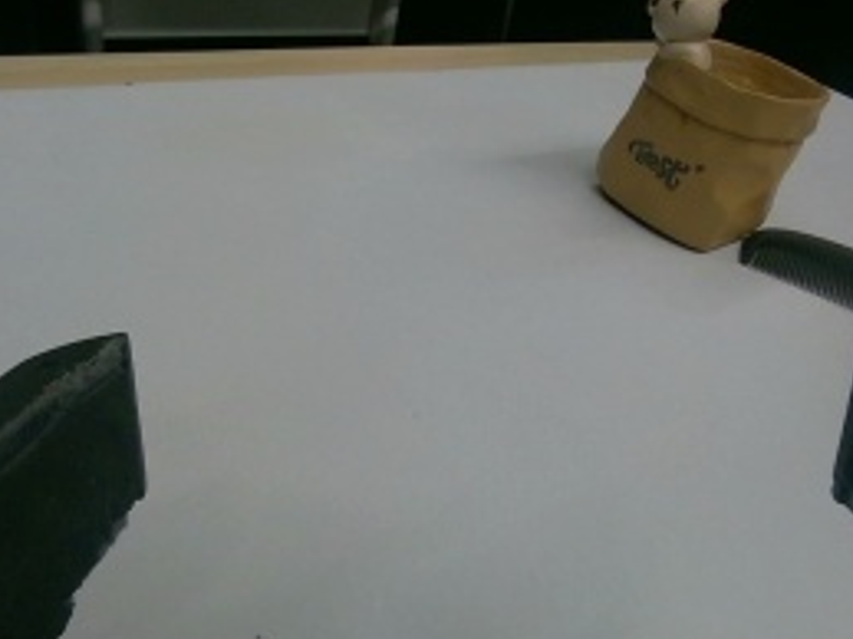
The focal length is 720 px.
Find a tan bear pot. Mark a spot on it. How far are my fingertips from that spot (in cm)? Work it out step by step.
Where the fingertips would meet: pixel (486, 360), depth ~ 11.4 cm
Tan bear pot: pixel (699, 153), depth ~ 31.4 cm
Ahead = object depth - fingertip depth = 31.4 - 11.4 = 20.0 cm
Right of the fingertips ~ 11.1 cm
Down from the fingertips ~ -7.8 cm
Distance = sqrt(ahead**2 + right**2 + down**2) = sqrt(20.0**2 + 11.1**2 + (-7.8)**2) = 24.2 cm
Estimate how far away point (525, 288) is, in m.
0.287
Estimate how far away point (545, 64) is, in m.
0.519
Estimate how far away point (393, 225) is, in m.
0.303
